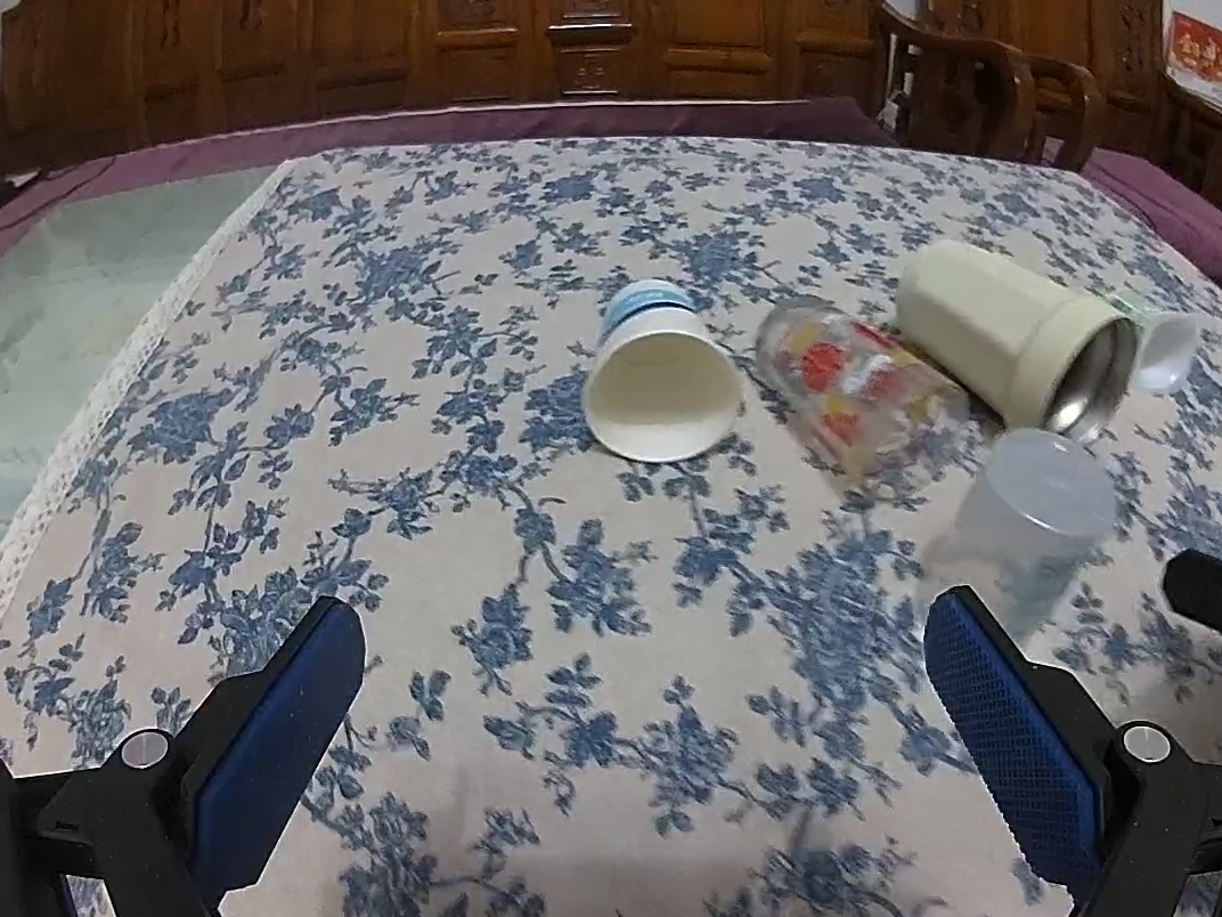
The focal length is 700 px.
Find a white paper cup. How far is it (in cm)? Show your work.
Pixel: (662, 395)
Endpoints: (596, 357), (741, 394)
Span in pixels = sqrt((741 - 596)^2 + (394 - 357)^2) = 150 px
Actual span: about 6.8 cm
Distance = focal length * actual span / span in pixels = 700 * 6.8 / 150 = 31.7 cm
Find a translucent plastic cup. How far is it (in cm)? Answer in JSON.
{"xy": [1036, 513], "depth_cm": 20.9}
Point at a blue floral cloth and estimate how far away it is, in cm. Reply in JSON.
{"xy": [650, 822], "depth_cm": 20.1}
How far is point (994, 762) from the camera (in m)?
0.08
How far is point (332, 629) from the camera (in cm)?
10.1
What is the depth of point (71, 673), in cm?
21.1
